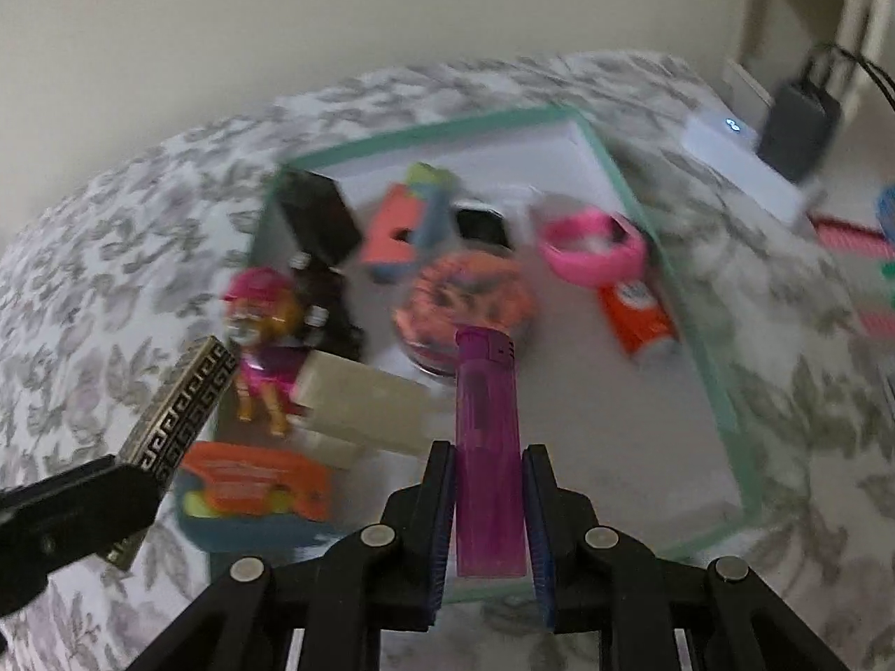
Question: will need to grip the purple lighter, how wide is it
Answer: 1.8 centimetres wide.

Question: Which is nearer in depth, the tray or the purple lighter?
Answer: That would be the purple lighter.

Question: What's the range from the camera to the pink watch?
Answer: Roughly 19.3 centimetres from the viewpoint.

